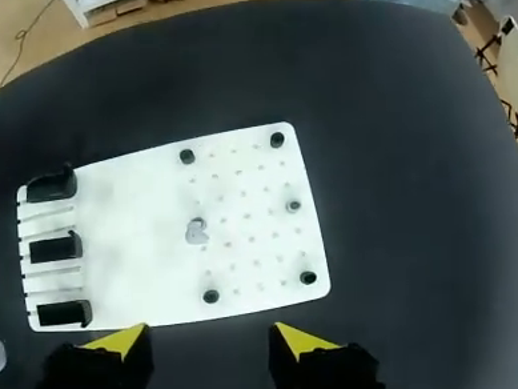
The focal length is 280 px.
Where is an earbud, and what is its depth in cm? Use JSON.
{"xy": [197, 231], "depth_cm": 22.2}
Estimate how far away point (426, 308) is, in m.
0.217
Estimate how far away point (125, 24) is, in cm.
117.3
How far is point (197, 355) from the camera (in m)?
0.230
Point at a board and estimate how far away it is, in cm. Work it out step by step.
Position in the image: (251, 251)
Opposite edges: (149, 149), (184, 323)
Apparent span = √((184 − 149)² + (323 − 149)²) = 177 px
Real span ≈ 15.9 cm
Depth = focal length × real span / apparent span = 280 × 15.9 / 177 = 25.2 cm
